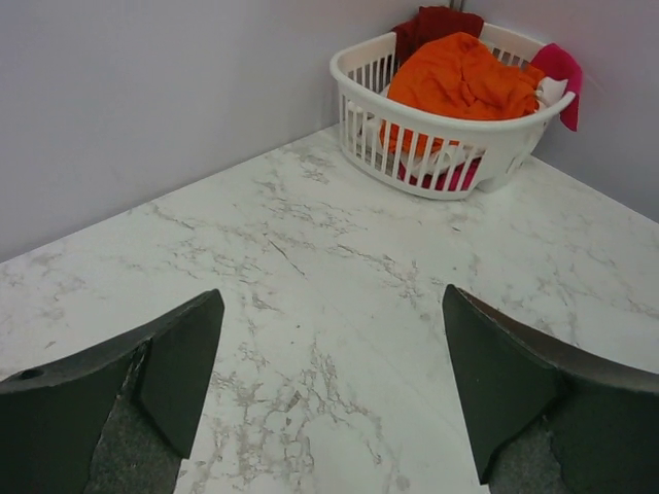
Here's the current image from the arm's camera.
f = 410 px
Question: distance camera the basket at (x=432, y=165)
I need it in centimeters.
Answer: around 60.0 cm

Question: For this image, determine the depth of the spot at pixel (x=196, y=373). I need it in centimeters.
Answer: around 12.0 cm

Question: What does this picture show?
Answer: A white plastic basket filled with orange, red, pink and white cloth items sits on a white marble-patterned surface near a plain wall, with two dark gripper fingers in the foreground.

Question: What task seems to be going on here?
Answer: Probably handling laundry.

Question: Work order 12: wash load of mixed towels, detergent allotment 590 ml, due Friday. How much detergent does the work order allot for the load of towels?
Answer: The work order allots 590 ml of detergent.

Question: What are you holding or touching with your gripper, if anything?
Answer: My gripper is empty and isn't touching anything.

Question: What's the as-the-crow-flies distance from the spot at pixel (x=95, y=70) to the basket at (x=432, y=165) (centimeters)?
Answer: around 46.0 cm

